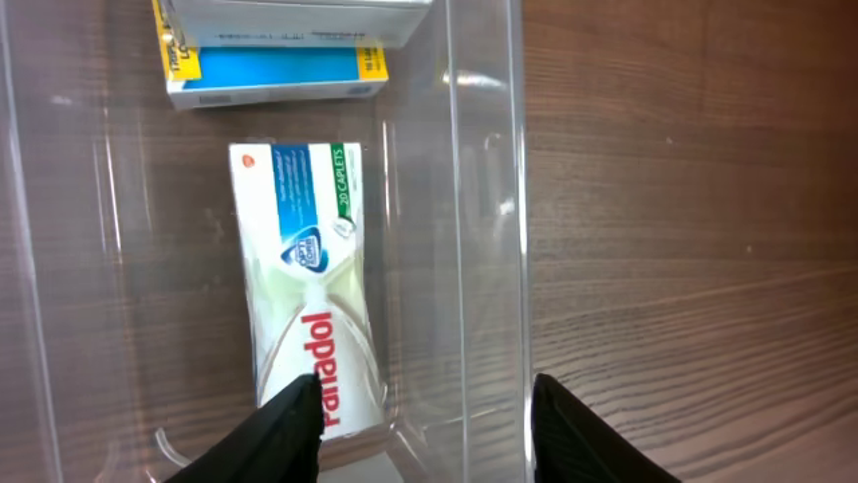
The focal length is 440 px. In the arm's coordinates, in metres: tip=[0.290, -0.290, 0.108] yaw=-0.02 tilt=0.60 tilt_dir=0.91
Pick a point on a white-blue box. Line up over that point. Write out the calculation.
White-blue box: pixel (313, 322)
Going straight down, the gripper lands at: (346, 327)
Gap right in the image ≈ -0.014 m
Gap up in the image ≈ 0.003 m
Image right, in the arm's axes = (cos(yaw), sin(yaw)) = (cos(-0.02), sin(-0.02)) = (1.000, -0.020)
Image up, in the arm's axes = (-sin(yaw), cos(yaw)) = (0.020, 1.000)
Move = gap right * image right + gap up * image up = -0.014 * (1.000, -0.020) + 0.003 * (0.020, 1.000) = (-0.014, 0.003) m
Goal = tip + move = (0.290, -0.290) + (-0.014, 0.003) = (0.276, -0.287) m
Length of the move = sqrt((-0.014)^2 + 0.003^2) = 0.014 m
Lined up before moving (within 0.02 m)? 0.014 < 0.02, so yes
